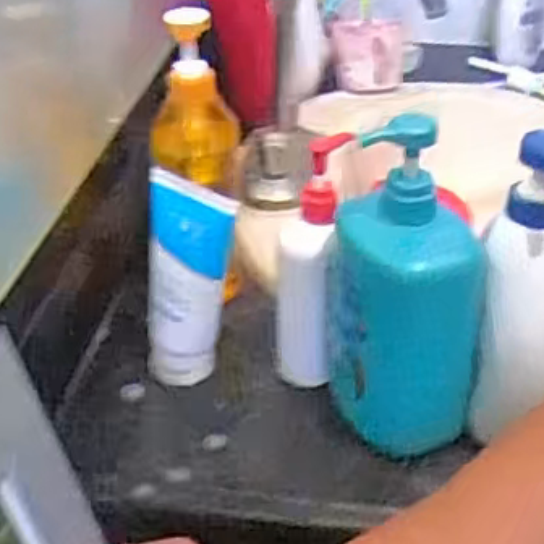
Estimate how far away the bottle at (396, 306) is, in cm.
60.3
